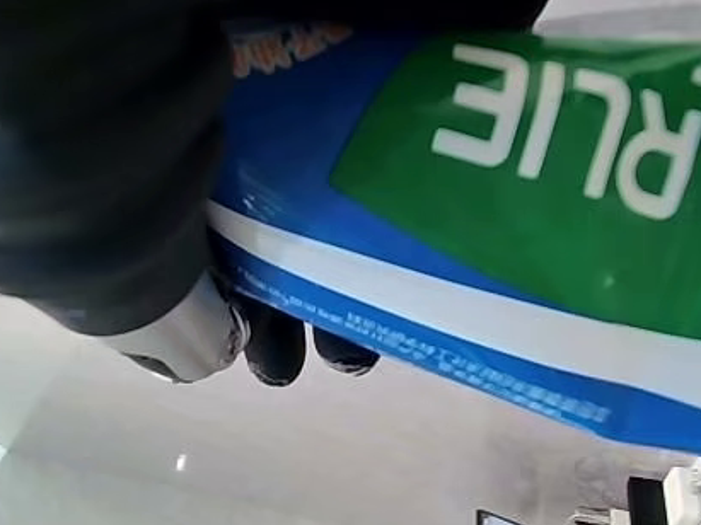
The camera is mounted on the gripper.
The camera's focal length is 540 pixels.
Prompt: Compute the norm of the vector from point [65, 273] to point [657, 311].
(1) 0.050 meters (2) 0.034 meters (3) 0.075 meters (4) 0.023 meters
Response: (3)

Prompt: How far away does point [372, 319] sit from the point where this was shot?
(1) 0.045 meters (2) 0.084 meters
Response: (2)

Prompt: What's the 3D distance point [326, 224] to point [72, 297]?
(1) 0.037 meters (2) 0.150 meters (3) 0.074 meters (4) 0.304 meters
Response: (1)

Prompt: How far is point [280, 67] located from point [372, 319]?
(1) 0.021 meters (2) 0.042 meters (3) 0.087 meters
Response: (2)

Prompt: What depth does the camera see point [280, 67] at?
(1) 0.088 meters (2) 0.126 meters (3) 0.181 meters
Response: (1)

Prompt: depth of point [72, 297]
(1) 0.124 meters (2) 0.067 meters
Response: (2)

Prompt: From the camera, how far is point [65, 273]?
(1) 0.064 meters (2) 0.043 meters
Response: (1)

